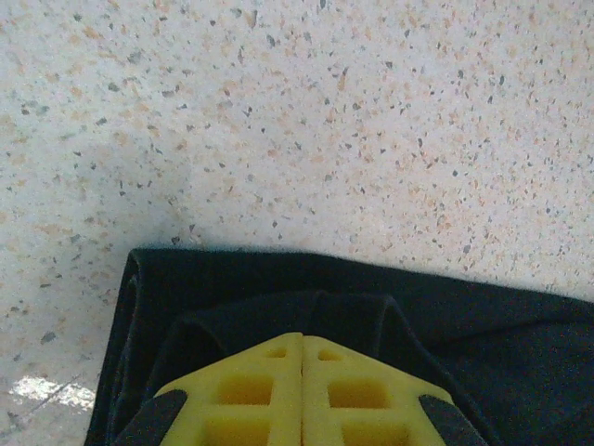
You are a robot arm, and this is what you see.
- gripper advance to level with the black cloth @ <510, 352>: 69 millimetres.
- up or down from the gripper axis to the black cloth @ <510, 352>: Down.
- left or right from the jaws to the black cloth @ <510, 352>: Right.
